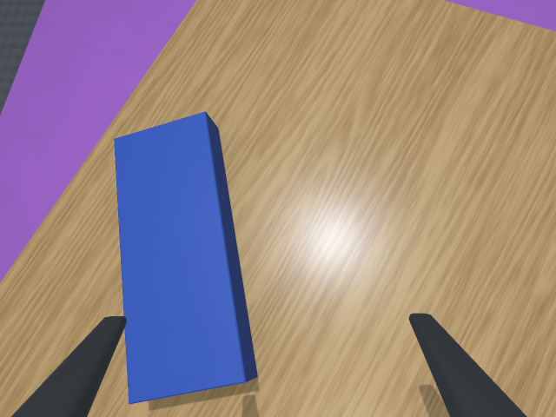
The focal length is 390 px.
### Distance of the box @ <180, 263> from the lens?
a: 25.3 centimetres
b: 11.6 centimetres
a: 25.3 centimetres

### In this picture, how far from the camera is pixel <354, 15>?
a: 31.3 centimetres
b: 65.4 centimetres
c: 136.9 centimetres
a: 31.3 centimetres

### Is pixel <528, 75> more remote from the camera than pixel <218, 354>?
a: No
b: Yes
b: Yes

### In terms of distance from the camera, does pixel <407, 347> exceed pixel <435, 19>?
a: Yes
b: No
b: No

### Say how far pixel <348, 169> is from the box @ <180, 263>.
a: 7.2 centimetres
b: 13.4 centimetres
b: 13.4 centimetres

### Compute the depth of pixel <175, 3> in camera coordinates.
a: 19.5 centimetres
b: 36.0 centimetres
c: 66.5 centimetres
b: 36.0 centimetres

### Give me the range from the camera to pixel <348, 169>.
a: 5.9 centimetres
b: 27.6 centimetres
c: 12.8 centimetres
b: 27.6 centimetres

